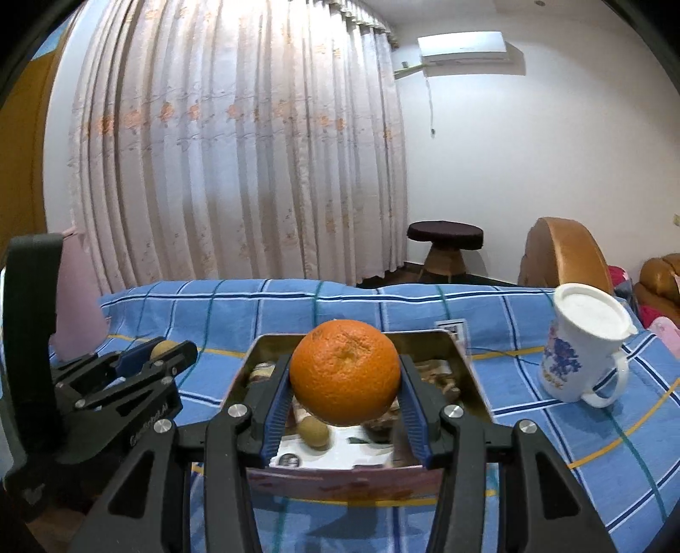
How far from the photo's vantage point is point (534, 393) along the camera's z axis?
0.205m

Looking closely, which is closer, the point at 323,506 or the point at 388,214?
the point at 323,506

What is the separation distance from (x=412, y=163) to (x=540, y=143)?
127.1cm

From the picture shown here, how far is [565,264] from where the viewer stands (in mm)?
776

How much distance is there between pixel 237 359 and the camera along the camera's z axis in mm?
297

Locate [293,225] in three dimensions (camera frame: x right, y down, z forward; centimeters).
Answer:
(-26.5, -36.5, 136.1)

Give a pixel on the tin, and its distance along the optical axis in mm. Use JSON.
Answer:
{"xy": [468, 383], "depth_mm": 194}

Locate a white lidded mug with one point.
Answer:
(582, 345)

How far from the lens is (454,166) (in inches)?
79.77

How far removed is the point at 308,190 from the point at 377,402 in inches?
58.74

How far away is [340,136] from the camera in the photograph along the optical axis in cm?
155.5

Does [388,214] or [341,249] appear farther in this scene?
[388,214]

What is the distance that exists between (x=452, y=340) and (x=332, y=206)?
1.555 meters

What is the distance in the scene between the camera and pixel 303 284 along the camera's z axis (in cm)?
34.4

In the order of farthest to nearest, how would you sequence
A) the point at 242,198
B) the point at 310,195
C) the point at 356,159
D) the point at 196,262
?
the point at 356,159
the point at 310,195
the point at 242,198
the point at 196,262

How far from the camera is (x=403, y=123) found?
2.096m

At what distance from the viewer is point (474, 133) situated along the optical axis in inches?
70.21

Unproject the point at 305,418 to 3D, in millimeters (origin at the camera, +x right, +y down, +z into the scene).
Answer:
(-30, 101, 192)

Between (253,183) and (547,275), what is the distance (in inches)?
59.54
